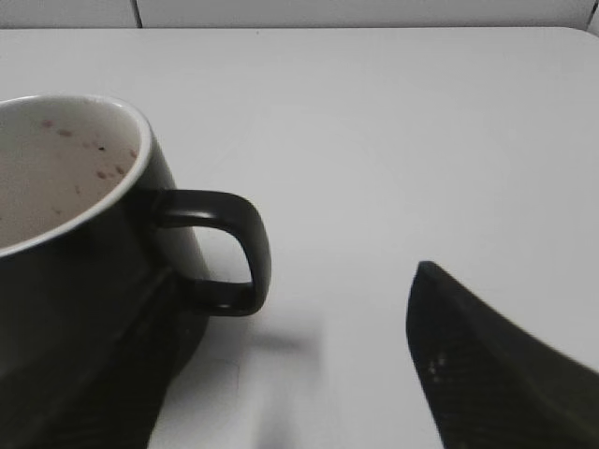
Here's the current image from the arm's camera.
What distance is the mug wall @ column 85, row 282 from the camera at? around 12.2 centimetres
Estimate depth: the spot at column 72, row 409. around 6.5 centimetres
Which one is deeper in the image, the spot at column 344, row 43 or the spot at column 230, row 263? the spot at column 344, row 43
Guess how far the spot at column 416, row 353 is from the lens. around 11.8 centimetres
